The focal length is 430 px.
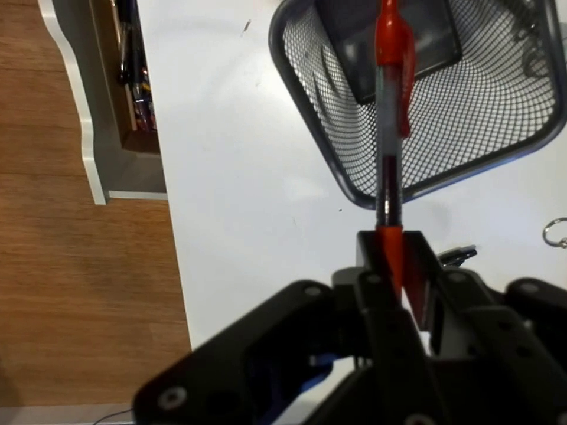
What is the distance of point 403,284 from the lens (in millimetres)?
159

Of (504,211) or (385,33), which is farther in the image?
(504,211)

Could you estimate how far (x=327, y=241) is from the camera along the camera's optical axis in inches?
13.97

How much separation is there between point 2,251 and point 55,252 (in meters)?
0.162

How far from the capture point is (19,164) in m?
1.221

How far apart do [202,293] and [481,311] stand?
326 mm

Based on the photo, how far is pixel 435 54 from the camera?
26.9 cm

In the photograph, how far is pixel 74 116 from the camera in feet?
3.712

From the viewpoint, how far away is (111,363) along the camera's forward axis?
1.677 meters

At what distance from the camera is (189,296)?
402 millimetres

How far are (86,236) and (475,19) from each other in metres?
1.310

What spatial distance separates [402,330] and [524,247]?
0.300 m

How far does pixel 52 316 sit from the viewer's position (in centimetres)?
155.1

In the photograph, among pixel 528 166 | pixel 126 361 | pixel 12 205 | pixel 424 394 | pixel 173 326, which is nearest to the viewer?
pixel 424 394

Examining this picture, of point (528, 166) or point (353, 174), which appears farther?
point (528, 166)

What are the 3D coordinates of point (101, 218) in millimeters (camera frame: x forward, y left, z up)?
(1301, 526, -17)

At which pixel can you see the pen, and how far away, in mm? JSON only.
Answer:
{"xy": [388, 118], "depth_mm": 161}

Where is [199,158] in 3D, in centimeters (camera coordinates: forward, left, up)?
(32.2, 6.1, 4.0)
